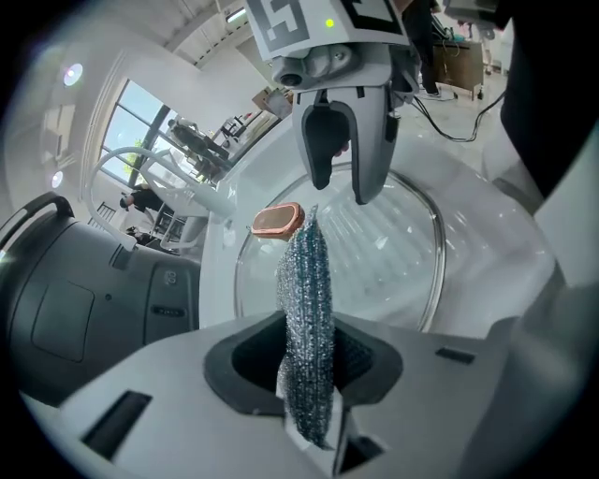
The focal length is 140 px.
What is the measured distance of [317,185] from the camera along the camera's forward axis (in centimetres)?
16.8

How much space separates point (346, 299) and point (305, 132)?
19.9 centimetres

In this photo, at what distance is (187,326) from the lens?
0.841 feet

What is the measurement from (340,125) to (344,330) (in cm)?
19.7

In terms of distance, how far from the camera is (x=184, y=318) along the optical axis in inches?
10.50

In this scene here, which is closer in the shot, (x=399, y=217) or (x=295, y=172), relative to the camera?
(x=399, y=217)

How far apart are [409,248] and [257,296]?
0.224 m

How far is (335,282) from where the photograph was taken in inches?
7.14

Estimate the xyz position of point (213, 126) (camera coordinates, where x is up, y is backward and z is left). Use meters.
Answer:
(3.164, -2.962, 2.489)

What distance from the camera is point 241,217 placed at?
356mm

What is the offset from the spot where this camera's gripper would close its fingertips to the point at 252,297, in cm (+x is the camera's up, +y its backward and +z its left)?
(-4.6, -10.6, 9.0)

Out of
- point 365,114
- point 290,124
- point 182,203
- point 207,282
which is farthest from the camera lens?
point 182,203

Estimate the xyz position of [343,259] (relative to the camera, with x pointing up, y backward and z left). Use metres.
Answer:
(-0.030, -0.186, -0.058)

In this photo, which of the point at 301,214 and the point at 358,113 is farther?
the point at 301,214

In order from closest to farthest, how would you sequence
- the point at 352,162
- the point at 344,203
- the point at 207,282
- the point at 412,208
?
the point at 352,162 → the point at 412,208 → the point at 344,203 → the point at 207,282

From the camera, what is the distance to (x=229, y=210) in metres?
0.374

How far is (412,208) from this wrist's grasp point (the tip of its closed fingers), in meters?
0.150

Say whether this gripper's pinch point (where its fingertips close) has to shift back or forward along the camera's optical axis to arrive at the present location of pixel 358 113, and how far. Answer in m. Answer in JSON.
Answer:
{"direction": "back", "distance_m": 0.035}

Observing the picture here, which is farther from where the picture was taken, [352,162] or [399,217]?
[399,217]

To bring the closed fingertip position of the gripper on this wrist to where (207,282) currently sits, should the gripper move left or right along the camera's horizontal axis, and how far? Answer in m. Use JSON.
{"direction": "left", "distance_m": 0.209}

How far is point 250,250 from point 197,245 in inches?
37.08

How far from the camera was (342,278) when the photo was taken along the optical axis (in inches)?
6.96

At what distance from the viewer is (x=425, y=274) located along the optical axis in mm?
108

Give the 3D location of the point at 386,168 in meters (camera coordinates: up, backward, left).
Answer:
(0.056, -0.097, -0.068)

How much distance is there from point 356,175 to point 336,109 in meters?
0.058

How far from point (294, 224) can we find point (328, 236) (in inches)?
4.28

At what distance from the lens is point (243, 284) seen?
9.05 inches
